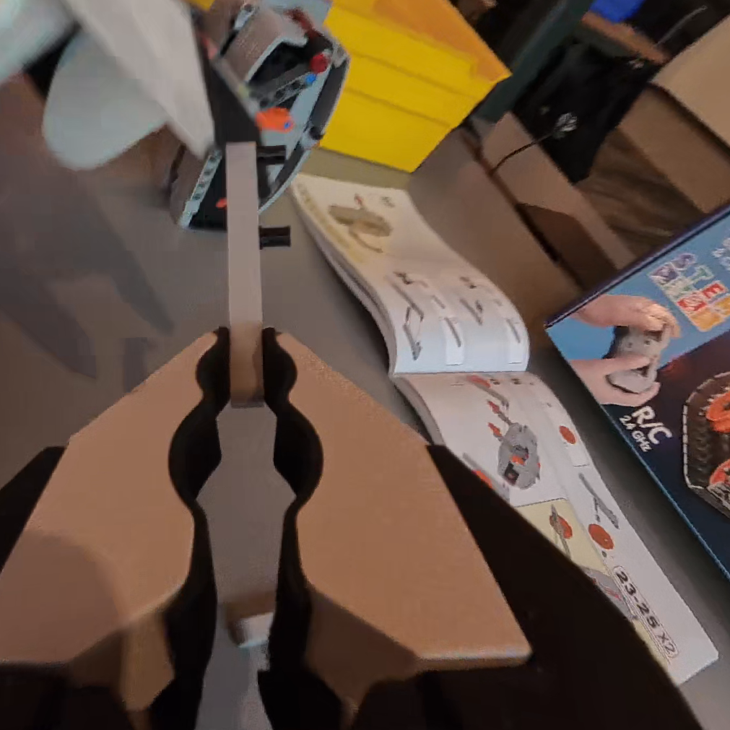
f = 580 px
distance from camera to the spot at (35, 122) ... 30.2 centimeters
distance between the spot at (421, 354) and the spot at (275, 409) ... 23.4 centimeters
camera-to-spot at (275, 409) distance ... 11.9 centimeters
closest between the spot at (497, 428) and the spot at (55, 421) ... the spot at (55, 421)
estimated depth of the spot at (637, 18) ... 255.3 centimeters
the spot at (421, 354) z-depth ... 34.8 centimeters
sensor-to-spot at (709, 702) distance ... 31.7 centimeters
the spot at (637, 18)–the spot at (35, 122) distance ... 281.4 centimeters
